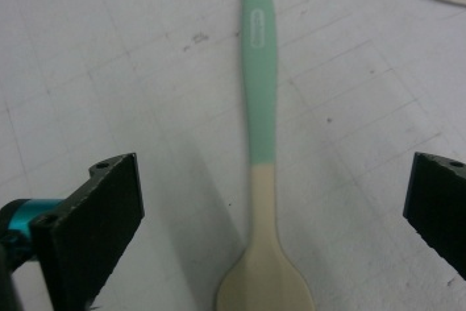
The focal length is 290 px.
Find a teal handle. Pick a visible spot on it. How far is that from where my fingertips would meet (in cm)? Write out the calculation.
Where the fingertips would meet: pixel (264, 169), depth ≈ 11.2 cm
Teal handle: pixel (258, 12), depth ≈ 15.5 cm
Forward = object depth − fingertip depth = 15.5 − 11.2 = 4.3 cm
Right of the fingertips ≈ 0.0 cm
Down from the fingertips ≈ -8.3 cm
Total distance = √(forward² + right² + down²) = √(4.3² + 0.0² + (-8.3)²) = 9.3 cm
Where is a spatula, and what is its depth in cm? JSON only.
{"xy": [263, 283], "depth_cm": 12.0}
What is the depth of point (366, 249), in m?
0.121
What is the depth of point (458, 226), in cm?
7.0
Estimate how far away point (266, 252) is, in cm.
12.3
